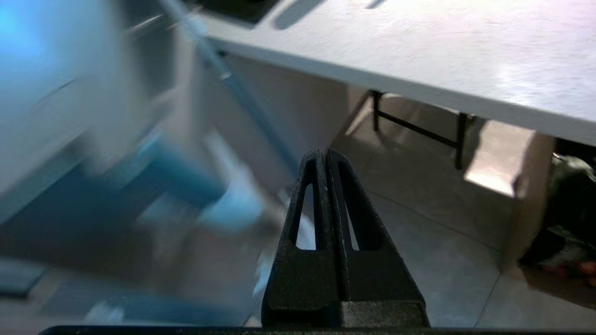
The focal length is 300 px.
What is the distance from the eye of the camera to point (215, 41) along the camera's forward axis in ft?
2.046

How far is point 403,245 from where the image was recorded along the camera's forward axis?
1087mm

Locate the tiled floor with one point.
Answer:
[419, 242]

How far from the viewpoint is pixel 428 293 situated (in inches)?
39.44

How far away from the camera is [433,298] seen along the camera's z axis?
0.993m
